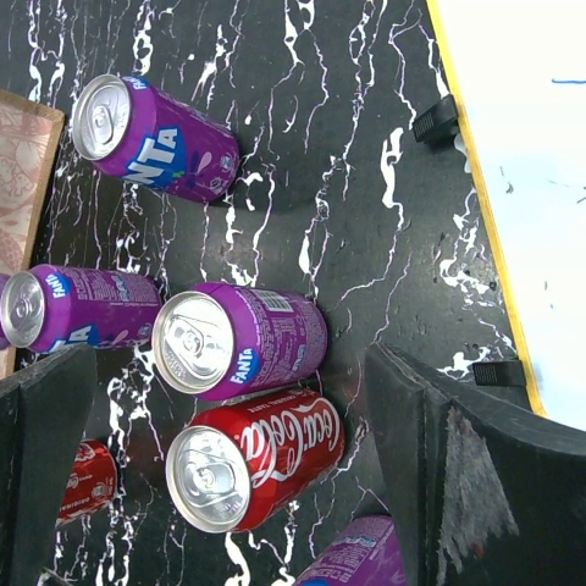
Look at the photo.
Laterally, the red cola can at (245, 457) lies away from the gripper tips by 0.003 m to the right.
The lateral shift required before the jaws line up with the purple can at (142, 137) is 0.059 m to the left.
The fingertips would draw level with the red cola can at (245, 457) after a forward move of 0.007 m.
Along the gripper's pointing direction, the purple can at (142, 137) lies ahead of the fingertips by 0.182 m.
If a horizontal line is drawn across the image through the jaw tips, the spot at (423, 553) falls below it.
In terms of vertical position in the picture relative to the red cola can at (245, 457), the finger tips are further up.
